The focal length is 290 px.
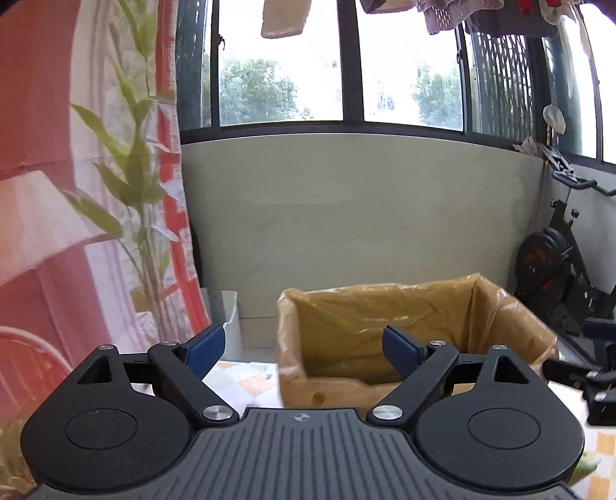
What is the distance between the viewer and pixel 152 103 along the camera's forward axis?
0.513 m

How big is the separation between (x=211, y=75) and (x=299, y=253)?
43.52 inches

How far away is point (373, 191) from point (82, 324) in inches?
53.54

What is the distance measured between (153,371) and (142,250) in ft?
1.762

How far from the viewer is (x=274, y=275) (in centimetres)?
153.3

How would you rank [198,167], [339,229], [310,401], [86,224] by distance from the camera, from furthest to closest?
[339,229]
[198,167]
[86,224]
[310,401]

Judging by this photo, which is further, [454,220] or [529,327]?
[454,220]

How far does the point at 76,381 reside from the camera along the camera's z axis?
0.062 metres

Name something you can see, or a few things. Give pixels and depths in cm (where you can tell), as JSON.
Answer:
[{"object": "exercise bike", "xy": [558, 269]}, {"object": "checkered tablecloth", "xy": [239, 381], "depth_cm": 51.5}]

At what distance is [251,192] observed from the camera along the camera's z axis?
1378 millimetres

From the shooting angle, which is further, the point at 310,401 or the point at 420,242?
the point at 420,242

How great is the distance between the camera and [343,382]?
0.211 m

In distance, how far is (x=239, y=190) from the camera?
137.0cm

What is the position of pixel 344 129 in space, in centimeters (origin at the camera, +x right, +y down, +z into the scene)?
(22.2, -69.4, 140.2)

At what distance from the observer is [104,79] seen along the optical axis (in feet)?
1.113

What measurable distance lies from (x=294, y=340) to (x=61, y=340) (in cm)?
34.0

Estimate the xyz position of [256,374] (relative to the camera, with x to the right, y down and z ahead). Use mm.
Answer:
(-91, 228, 537)

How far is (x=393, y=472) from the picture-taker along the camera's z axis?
41mm
